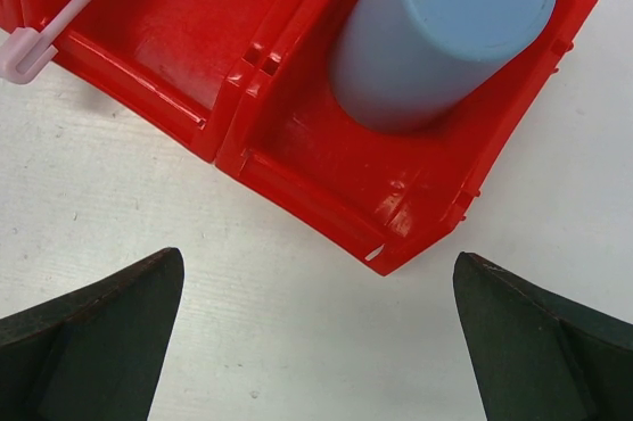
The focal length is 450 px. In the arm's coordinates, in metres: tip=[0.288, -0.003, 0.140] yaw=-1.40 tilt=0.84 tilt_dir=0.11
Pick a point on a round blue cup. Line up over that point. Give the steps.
Round blue cup: at (458, 2)
Spot straight below the gripper: (303, 228)
Error right in the image ≈ 0.050 m
Error up in the image ≈ 0.092 m
Image right, in the arm's axes = (cos(yaw), sin(yaw)) = (cos(-1.40), sin(-1.40)) = (0.170, -0.985)
Image up, in the arm's axes = (-sin(yaw), cos(yaw)) = (0.985, 0.170)
Move = error right * image right + error up * image up = 0.050 * (0.170, -0.985) + 0.092 * (0.985, 0.170) = (0.099, -0.034) m
New position = tip + move = (0.288, -0.003) + (0.099, -0.034) = (0.387, -0.037) m
Length of the move = sqrt(0.099^2 + (-0.034)^2) = 0.105 m
Lined up to begin with (within 0.02 m)? 0.105 >= 0.02, so no
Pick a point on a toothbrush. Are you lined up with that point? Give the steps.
Toothbrush: at (27, 50)
Spot straight below the gripper: (303, 228)
Error right in the image ≈ -0.138 m
Error up in the image ≈ 0.092 m
Image right, in the arm's axes = (cos(yaw), sin(yaw)) = (cos(-1.40), sin(-1.40)) = (0.170, -0.985)
Image up, in the arm's axes = (-sin(yaw), cos(yaw)) = (0.985, 0.170)
Move = error right * image right + error up * image up = -0.138 * (0.170, -0.985) + 0.092 * (0.985, 0.170) = (0.067, 0.152) m
New position = tip + move = (0.288, -0.003) + (0.067, 0.152) = (0.355, 0.149) m
Length of the move = sqrt(0.067^2 + 0.152^2) = 0.166 m
Lined up (within 0.02 m)? 0.166 >= 0.02, so no
